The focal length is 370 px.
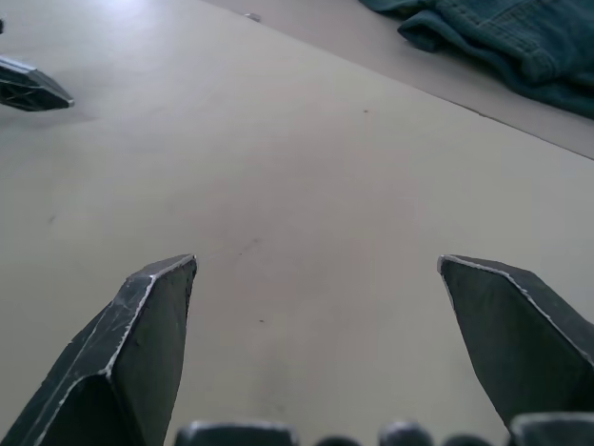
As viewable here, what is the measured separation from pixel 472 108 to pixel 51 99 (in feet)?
1.10

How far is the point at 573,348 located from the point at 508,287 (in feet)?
0.05

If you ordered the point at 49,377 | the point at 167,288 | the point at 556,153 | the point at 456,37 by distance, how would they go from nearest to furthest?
the point at 49,377
the point at 167,288
the point at 556,153
the point at 456,37

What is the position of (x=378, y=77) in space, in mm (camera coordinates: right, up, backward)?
(75, 134, -343)

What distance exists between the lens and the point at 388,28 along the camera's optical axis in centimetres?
43.4

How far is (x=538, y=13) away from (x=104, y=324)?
1.529ft

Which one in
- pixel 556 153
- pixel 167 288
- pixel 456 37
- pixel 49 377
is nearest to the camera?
pixel 49 377

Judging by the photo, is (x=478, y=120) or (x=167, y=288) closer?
(x=167, y=288)

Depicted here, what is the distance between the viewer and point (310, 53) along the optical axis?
1.233 ft

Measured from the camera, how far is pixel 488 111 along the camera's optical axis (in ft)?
1.03

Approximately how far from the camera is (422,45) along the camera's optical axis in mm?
397

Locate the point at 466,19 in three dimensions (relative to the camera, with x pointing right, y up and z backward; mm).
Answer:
(174, 209, -378)

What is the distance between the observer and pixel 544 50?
0.34 m

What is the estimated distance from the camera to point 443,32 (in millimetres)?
385

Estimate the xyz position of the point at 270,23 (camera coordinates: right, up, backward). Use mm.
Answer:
(-31, 233, -433)

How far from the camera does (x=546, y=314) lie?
65 mm

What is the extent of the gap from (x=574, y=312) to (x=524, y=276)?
0.036 ft

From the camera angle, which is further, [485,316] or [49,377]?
[485,316]

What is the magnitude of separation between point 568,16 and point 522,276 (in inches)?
16.27

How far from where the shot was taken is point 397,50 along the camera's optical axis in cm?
38.9

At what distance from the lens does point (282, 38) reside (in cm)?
40.1

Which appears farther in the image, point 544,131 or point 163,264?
point 544,131

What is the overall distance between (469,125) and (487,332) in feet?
0.84
